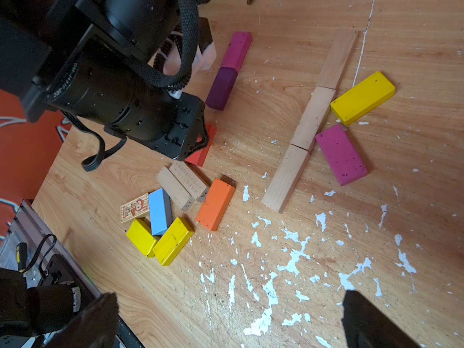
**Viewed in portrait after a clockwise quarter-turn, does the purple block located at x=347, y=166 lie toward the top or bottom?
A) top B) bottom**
B)

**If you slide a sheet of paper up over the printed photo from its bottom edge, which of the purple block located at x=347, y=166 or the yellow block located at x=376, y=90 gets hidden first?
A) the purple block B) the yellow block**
A)

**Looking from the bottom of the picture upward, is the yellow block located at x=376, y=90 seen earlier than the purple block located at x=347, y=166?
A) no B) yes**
A)

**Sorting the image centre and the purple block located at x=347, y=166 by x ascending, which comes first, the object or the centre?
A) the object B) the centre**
B)

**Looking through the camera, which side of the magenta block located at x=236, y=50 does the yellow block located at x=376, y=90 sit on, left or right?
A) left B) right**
B)

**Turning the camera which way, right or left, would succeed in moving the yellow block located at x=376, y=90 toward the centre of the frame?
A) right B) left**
A)

